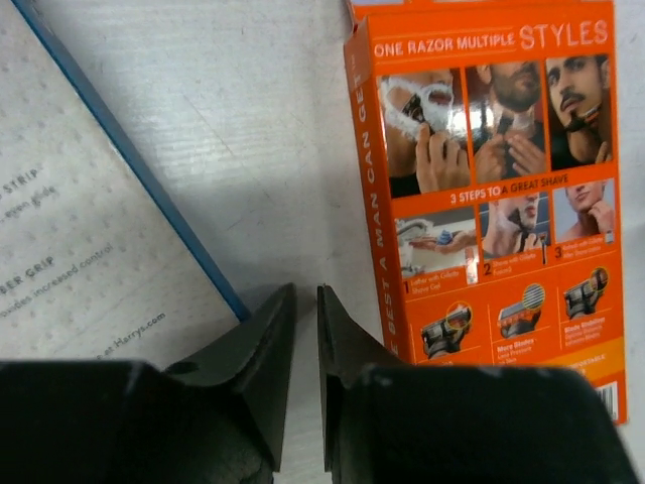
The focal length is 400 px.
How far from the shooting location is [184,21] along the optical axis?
0.434 ft

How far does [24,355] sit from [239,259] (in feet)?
0.225

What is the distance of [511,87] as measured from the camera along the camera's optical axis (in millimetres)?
137

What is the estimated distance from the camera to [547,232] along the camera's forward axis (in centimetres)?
14.7

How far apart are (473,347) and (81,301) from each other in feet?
0.422

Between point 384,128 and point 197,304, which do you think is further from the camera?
point 384,128

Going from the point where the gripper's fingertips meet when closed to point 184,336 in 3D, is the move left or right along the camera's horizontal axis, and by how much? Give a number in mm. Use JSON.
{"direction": "left", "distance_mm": 33}

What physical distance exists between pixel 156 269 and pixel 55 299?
0.026 m

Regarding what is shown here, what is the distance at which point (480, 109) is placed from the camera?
0.445 ft

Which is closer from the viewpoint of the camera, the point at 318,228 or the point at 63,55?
the point at 63,55

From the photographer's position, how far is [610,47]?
5.73 inches

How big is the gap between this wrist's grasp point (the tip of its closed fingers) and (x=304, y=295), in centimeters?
0.4

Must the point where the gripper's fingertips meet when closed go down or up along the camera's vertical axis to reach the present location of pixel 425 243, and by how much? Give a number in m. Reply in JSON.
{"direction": "up", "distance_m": 0.018}

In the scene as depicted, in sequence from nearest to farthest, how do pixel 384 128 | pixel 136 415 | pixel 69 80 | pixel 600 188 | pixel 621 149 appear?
pixel 136 415 → pixel 69 80 → pixel 384 128 → pixel 600 188 → pixel 621 149

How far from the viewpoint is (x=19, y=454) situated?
0.095 ft

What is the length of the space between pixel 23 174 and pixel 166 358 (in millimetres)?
59

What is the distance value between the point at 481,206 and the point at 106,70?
0.135m

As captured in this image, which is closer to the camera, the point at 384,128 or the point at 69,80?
the point at 69,80

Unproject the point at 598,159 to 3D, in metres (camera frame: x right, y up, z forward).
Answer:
(0.106, 0.033, 0.150)

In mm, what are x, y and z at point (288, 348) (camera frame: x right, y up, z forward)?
(-10, -32, 126)

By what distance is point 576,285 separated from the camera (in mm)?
154

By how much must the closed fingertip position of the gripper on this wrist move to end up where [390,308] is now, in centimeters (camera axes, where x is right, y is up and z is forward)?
(3.1, -0.6, 0.0)

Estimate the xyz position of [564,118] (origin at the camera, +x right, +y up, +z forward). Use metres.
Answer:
(0.090, 0.047, 0.144)

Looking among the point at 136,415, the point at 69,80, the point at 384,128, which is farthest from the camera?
the point at 384,128

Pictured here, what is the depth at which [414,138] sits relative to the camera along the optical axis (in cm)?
13.2

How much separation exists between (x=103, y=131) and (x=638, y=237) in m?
0.231

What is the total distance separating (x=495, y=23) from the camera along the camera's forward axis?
13.3 centimetres
